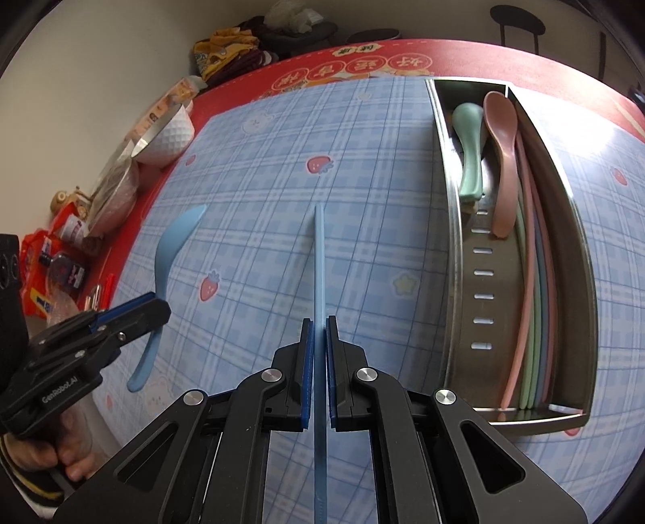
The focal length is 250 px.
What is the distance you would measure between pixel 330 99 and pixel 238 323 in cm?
29.2

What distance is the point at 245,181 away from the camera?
0.263 m

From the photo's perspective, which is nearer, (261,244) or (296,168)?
(261,244)

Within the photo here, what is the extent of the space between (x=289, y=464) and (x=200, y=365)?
4.50 inches

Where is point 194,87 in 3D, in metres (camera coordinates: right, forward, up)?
(-0.401, 0.577, 0.585)

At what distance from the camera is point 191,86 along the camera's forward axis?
0.566m

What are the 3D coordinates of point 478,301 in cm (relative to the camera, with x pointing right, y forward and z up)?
(10.0, 13.2, -2.1)

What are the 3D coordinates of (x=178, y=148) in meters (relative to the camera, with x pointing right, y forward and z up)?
(-0.264, 0.377, 0.225)

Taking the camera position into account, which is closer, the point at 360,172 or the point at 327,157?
the point at 360,172

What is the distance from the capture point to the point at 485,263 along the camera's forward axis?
0.453 ft

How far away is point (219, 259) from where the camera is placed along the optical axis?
0.230 meters

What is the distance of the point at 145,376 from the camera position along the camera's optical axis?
13.0 centimetres

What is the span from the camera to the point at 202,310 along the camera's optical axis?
21.3 centimetres

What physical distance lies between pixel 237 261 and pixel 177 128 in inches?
13.13

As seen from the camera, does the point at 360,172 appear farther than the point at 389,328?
Yes

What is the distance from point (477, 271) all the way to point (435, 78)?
7.46 inches

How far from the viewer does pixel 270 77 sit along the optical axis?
0.404 meters

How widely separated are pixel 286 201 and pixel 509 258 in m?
0.192

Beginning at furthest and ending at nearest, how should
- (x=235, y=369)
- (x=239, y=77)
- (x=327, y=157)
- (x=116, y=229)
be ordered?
(x=239, y=77)
(x=116, y=229)
(x=327, y=157)
(x=235, y=369)

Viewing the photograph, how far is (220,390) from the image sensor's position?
17.4cm

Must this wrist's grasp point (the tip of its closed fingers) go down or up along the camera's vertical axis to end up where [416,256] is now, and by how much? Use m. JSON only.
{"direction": "up", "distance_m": 0.044}

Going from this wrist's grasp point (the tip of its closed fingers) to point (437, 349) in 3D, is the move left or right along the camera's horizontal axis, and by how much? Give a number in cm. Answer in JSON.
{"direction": "right", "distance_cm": 7.1}

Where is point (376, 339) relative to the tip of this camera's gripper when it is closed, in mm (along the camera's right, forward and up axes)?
(36, 20, -9)

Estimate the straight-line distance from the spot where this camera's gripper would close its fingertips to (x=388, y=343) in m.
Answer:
0.047

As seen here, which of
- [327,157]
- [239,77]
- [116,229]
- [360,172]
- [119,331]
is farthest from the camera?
[239,77]

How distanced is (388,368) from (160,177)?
1.623ft

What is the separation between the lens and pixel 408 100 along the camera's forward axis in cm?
22.6
